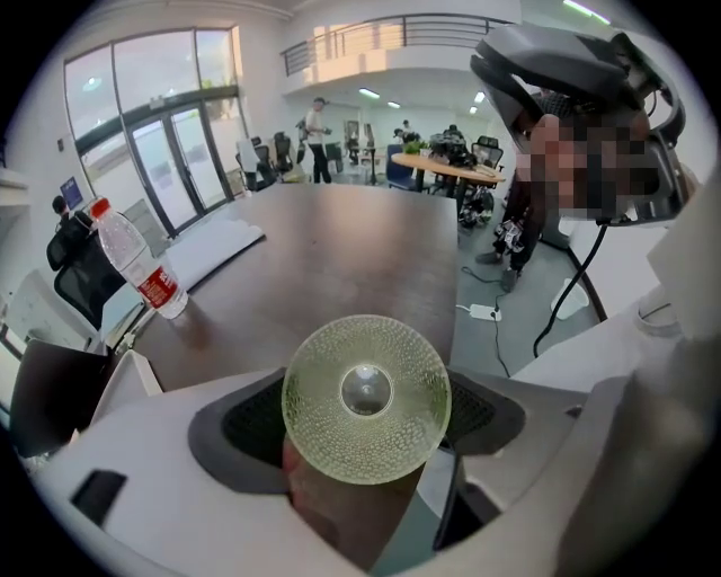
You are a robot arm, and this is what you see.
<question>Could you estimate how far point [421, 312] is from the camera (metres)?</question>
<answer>0.208 m.</answer>
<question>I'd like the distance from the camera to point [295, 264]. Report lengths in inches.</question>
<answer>Around 11.1 in.</answer>
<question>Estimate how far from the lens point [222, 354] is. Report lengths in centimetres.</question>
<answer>It's about 17.2 cm away.</answer>
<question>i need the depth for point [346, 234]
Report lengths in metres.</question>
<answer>Depth: 0.335 m.</answer>
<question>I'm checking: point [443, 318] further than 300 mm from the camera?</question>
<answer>No</answer>
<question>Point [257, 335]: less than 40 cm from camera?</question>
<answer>Yes</answer>
